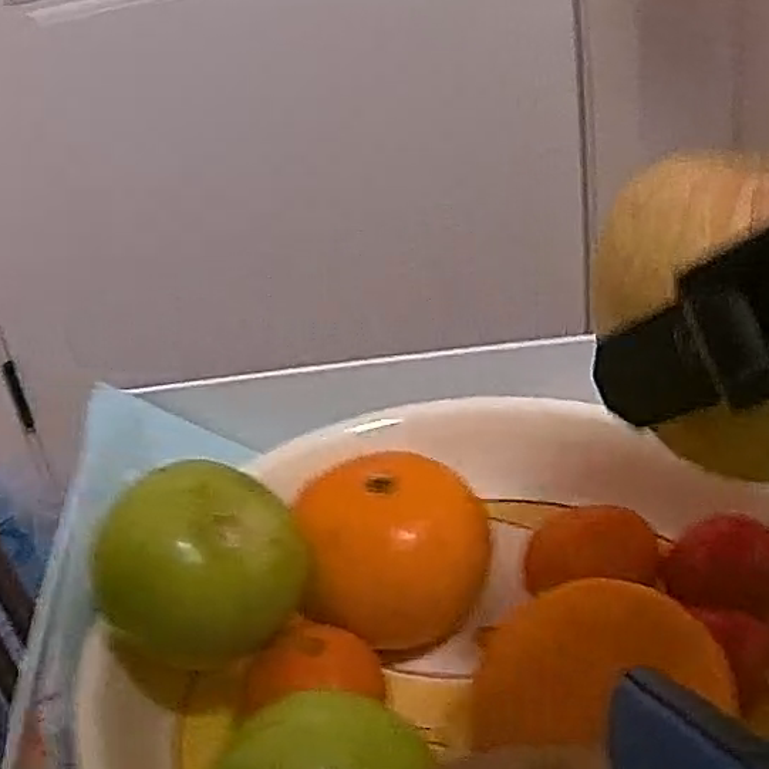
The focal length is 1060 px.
Direction check: does moving the bowl at column 533, row 456 to the apple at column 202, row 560 mean going left or right in the image? Answer: left
Is the apple narrow enough to fit between gripper fingers opened all the way to 32 millimeters? Answer: no
